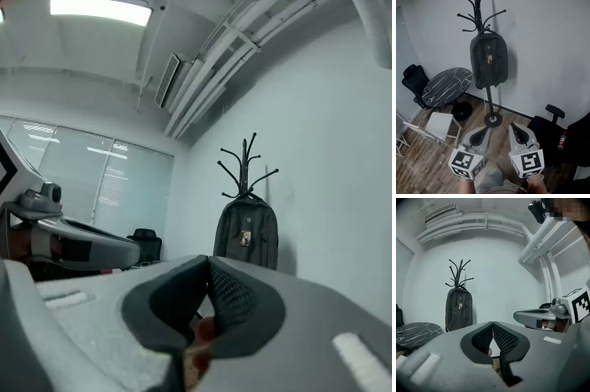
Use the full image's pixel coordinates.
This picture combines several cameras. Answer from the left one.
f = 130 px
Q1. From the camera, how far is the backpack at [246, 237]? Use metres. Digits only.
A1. 0.600

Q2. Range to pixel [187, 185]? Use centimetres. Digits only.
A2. 232.8

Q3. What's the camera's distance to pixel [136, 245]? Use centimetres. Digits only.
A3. 14.9

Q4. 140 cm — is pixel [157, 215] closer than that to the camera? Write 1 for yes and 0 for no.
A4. 0

